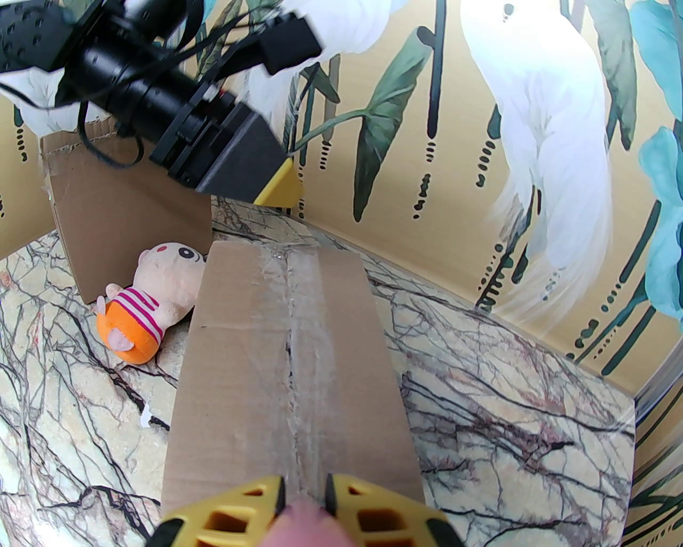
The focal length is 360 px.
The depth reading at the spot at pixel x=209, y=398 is 18.2 cm.
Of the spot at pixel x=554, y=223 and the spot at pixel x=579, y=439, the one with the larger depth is the spot at pixel x=554, y=223.
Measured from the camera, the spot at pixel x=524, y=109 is 37.6 cm away.
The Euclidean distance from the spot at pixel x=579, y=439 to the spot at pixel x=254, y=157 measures 51.6 cm.
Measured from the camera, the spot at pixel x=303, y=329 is 23.1 cm away.
